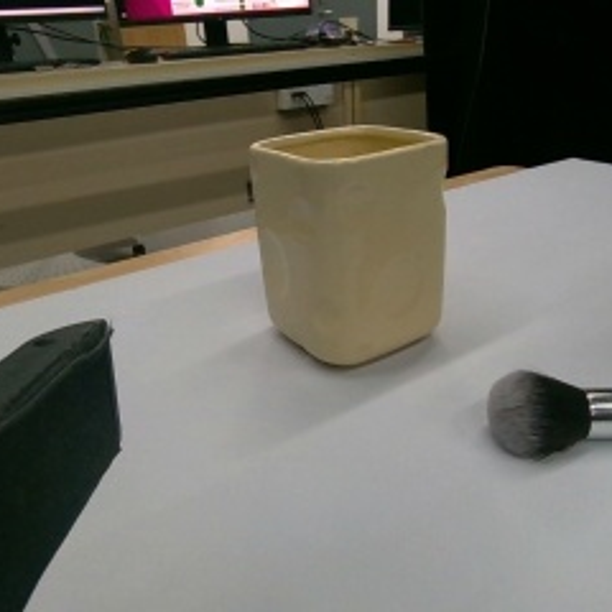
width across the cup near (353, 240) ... 9.7 centimeters
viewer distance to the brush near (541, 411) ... 21.9 centimeters
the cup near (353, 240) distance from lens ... 25.6 centimeters
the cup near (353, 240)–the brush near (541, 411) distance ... 10.9 centimeters
